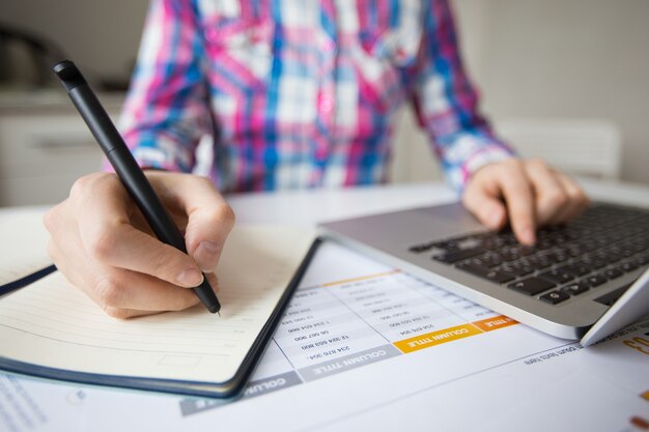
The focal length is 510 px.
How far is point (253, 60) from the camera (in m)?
0.600
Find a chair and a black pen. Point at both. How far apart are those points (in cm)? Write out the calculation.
Chair: pixel (567, 144), depth ≈ 113.6 cm
Black pen: pixel (127, 168), depth ≈ 25.5 cm
Offset across the image ≈ 65.0 cm
Depth offset = 113.6 - 25.5 = 88.1 cm
Distance = sqrt(offset across the image^2 + depth offset^2) = sqrt(65.0^2 + 88.1^2) = 109.5 cm
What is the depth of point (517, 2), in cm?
158.5
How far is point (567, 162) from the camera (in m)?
1.137
